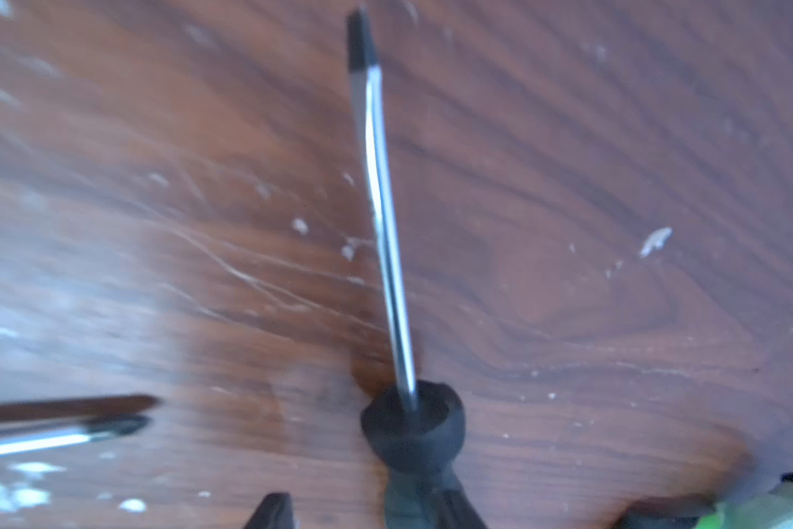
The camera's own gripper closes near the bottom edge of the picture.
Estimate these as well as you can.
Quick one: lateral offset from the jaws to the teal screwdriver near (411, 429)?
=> right by 0.6 inches
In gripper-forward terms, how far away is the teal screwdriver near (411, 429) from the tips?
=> 0.5 inches
